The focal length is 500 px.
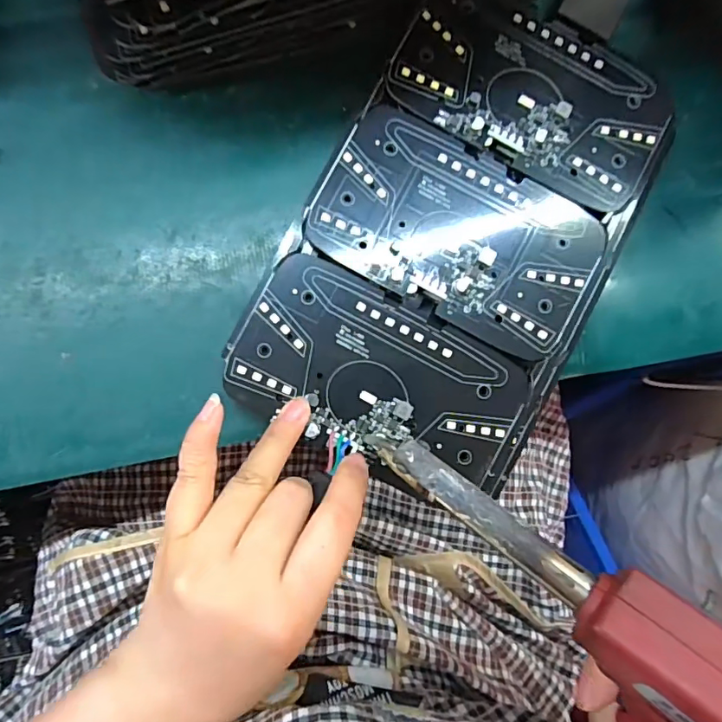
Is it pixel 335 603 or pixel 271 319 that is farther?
pixel 335 603

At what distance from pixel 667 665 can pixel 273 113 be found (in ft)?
0.882

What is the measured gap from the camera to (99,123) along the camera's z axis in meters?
0.248

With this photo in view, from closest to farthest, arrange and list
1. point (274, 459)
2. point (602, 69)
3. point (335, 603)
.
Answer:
point (274, 459)
point (602, 69)
point (335, 603)

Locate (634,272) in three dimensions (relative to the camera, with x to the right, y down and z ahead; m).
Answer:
(0.138, -0.044, 0.262)

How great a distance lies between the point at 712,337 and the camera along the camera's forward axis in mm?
261

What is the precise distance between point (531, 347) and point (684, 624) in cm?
12.3

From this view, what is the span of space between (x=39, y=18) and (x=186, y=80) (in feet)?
0.252

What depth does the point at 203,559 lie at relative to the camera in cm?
17.6

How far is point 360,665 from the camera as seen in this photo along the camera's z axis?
27.6 cm

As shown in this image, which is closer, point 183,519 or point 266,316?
point 183,519

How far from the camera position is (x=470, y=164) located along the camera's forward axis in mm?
244

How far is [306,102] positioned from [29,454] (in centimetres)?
21.4

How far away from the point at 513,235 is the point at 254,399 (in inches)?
5.64

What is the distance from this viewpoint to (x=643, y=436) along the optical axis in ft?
2.519

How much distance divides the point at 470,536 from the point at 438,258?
206 mm

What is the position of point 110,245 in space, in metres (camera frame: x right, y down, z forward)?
(-0.120, -0.055, 0.242)

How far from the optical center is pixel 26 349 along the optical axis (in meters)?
0.235

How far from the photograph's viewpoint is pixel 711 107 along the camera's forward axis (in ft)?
0.879

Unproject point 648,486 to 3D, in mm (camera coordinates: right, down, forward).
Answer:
(415, 182, 729)

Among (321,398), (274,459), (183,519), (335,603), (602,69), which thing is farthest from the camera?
(335,603)

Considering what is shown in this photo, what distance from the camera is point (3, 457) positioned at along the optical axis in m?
0.230
